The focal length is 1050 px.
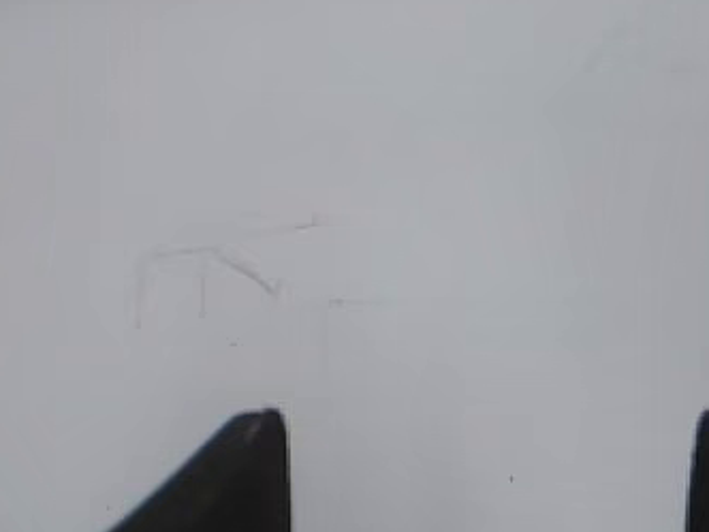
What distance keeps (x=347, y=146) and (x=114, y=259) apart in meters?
0.06

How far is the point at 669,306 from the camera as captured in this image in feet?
0.72

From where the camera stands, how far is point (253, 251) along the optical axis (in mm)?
238

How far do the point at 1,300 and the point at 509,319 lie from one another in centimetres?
10.8

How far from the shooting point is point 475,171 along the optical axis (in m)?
0.25

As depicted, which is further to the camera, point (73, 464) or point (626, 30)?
point (626, 30)

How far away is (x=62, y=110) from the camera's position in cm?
27.2

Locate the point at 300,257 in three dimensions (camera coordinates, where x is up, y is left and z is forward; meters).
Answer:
(0.002, 0.012, 0.236)

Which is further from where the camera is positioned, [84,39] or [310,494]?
[84,39]

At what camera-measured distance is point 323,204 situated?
24.5 cm

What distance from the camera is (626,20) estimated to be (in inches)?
11.01

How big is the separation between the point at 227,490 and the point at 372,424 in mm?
111

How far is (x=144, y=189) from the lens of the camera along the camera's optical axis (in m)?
0.25

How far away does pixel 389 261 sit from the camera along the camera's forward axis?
233mm

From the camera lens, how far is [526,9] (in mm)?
286

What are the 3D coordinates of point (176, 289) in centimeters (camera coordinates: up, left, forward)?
(-0.5, 3.8, 23.3)

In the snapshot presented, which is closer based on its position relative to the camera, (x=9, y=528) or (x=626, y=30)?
(x=9, y=528)

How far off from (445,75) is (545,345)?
0.286 feet

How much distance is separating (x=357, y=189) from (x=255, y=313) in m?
0.04

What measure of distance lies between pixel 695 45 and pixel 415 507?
0.15 meters

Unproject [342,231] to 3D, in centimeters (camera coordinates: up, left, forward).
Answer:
(0.8, 0.3, 24.0)
